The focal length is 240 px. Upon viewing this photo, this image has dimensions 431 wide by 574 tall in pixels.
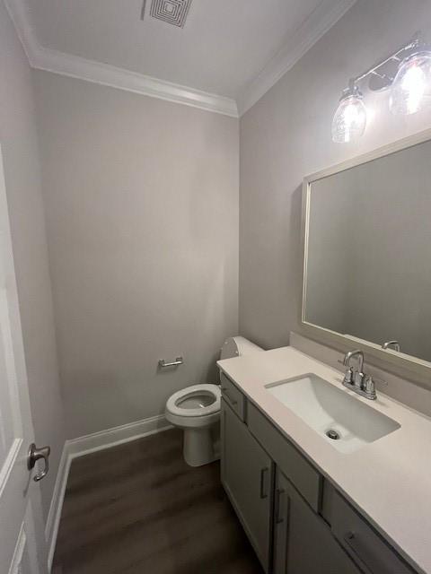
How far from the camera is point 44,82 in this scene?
4.74ft

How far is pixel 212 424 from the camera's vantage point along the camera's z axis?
161cm

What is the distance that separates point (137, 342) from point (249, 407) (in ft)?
3.59

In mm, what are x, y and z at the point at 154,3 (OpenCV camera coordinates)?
(-290, -1362, 1147)

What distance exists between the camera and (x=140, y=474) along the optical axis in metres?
1.62

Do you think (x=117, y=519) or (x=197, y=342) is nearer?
(x=117, y=519)

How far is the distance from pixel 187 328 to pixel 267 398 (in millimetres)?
1120

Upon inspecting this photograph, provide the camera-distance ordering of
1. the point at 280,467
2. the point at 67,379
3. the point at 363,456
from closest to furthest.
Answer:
the point at 363,456, the point at 280,467, the point at 67,379

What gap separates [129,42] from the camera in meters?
1.37

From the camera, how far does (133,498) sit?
1465 mm

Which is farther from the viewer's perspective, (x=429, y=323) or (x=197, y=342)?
(x=197, y=342)

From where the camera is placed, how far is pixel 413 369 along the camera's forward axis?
920 millimetres

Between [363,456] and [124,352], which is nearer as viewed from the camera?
[363,456]

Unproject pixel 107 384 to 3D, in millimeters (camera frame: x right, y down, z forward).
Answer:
(-822, 740, 1819)

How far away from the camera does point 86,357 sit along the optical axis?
5.69 feet

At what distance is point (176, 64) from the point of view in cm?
153

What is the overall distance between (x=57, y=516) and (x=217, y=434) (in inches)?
40.8

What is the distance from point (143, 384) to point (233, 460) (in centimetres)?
95

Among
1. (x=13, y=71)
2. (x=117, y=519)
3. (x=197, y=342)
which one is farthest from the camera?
(x=197, y=342)

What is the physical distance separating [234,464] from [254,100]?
2360 millimetres

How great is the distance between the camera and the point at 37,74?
1.43 meters

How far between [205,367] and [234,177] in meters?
1.67

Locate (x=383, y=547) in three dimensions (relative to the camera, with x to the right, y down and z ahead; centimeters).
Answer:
(38, 59, 54)
